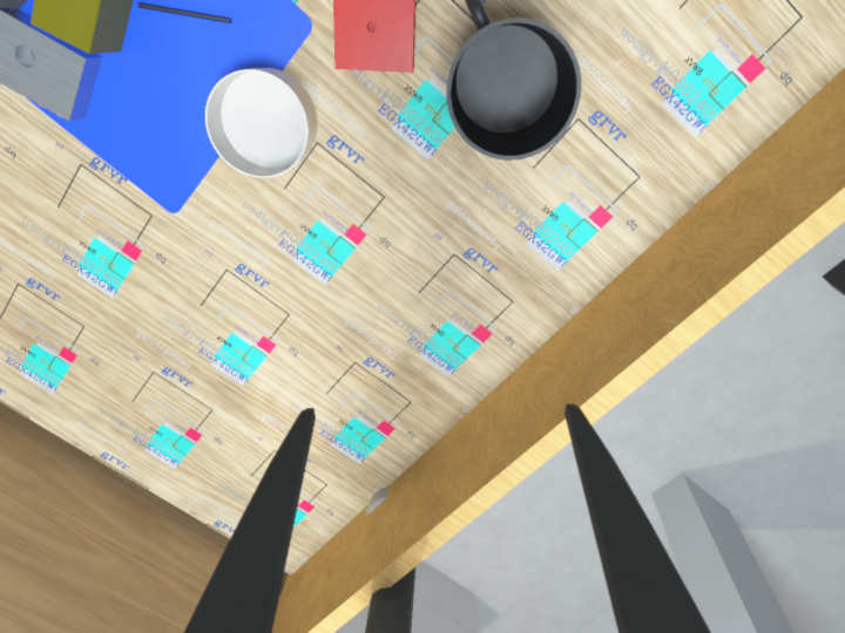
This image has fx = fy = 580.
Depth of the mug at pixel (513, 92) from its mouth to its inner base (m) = 0.096
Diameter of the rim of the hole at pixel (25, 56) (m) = 0.017
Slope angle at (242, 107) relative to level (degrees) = 0
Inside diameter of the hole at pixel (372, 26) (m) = 0.008
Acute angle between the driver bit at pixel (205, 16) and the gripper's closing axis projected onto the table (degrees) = 10
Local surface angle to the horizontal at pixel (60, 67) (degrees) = 0
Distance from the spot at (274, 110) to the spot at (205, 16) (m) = 0.090
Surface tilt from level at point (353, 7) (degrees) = 0
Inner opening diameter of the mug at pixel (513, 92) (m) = 0.087
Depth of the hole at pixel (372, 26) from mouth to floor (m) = 0.008
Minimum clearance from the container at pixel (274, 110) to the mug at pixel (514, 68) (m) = 0.122
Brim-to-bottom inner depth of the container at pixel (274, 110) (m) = 0.030
